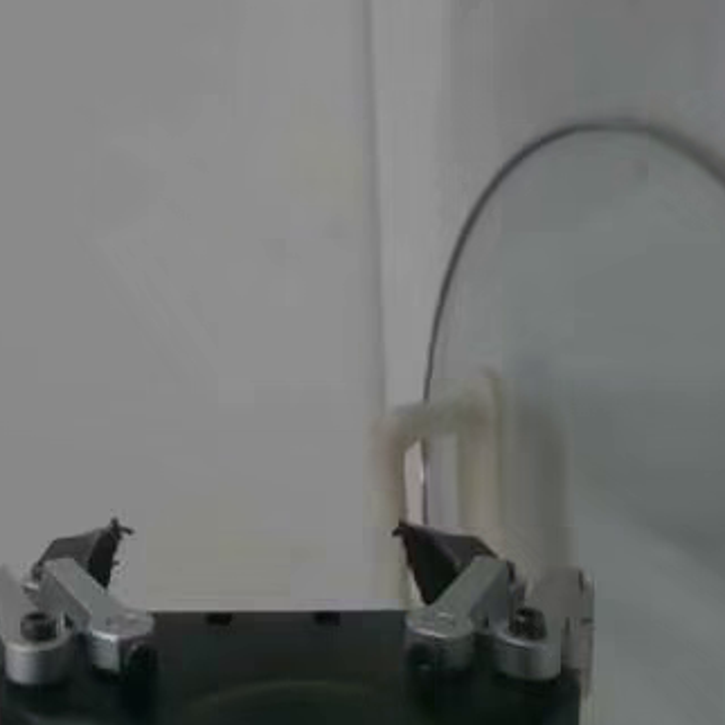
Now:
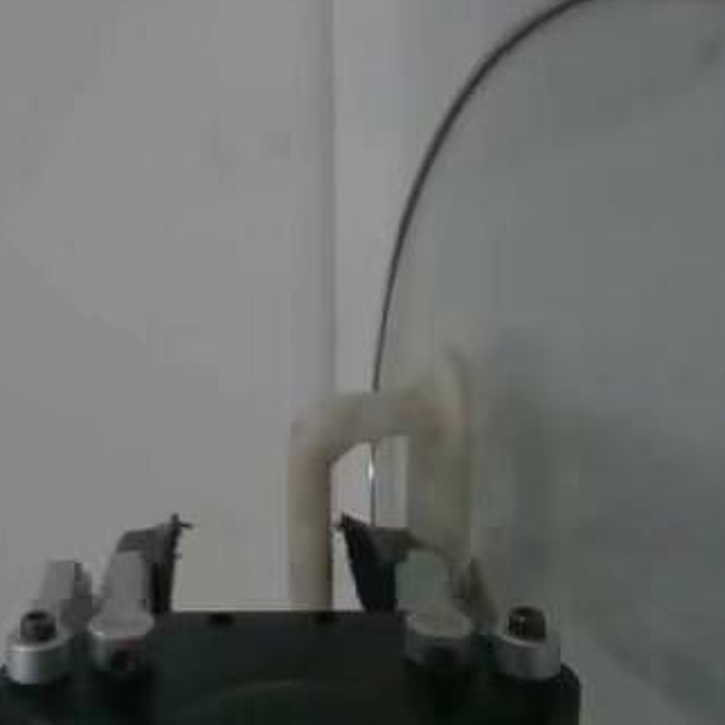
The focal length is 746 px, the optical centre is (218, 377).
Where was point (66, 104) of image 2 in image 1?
[158, 201]
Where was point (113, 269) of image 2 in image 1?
[197, 332]
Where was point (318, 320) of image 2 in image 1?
[368, 373]
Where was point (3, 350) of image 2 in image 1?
[107, 400]
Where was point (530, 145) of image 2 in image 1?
[533, 227]
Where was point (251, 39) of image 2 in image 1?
[305, 145]
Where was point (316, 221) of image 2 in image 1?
[363, 290]
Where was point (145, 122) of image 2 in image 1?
[221, 214]
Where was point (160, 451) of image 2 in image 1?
[238, 484]
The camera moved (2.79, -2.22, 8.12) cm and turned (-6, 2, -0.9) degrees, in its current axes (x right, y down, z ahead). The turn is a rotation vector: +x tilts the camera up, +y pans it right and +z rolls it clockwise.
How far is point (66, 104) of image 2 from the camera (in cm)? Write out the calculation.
Match in image 1: (158, 201)
Lens distortion: small
Without the rotation = (158, 201) rotated by (6, -2, 0.9) degrees = (133, 114)
Shift in x = 133 - 66 = 67 px
Pixels from centre = 133 - 218 = -85 px
Depth = (focal length * move right - pixels from centre * move ahead) / shift = (746 * 2.79 - (-85) * 8.12) / 67 = (2081.34 - (-690.2)) / 67 = 2771.54 / 67 = 41.4 cm
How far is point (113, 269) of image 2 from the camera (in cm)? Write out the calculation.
Match in image 1: (197, 332)
Lens distortion: small
Without the rotation = (197, 332) rotated by (6, -2, 0.9) degrees = (172, 252)
Shift in x = 172 - 113 = 59 px
Pixels from centre = 172 - 218 = -46 px
Depth = (focal length * move right - pixels from centre * move ahead) / shift = (746 * 2.79 - (-46) * 8.12) / 59 = (2081.34 - (-373.52)) / 59 = 2454.86 / 59 = 41.6 cm
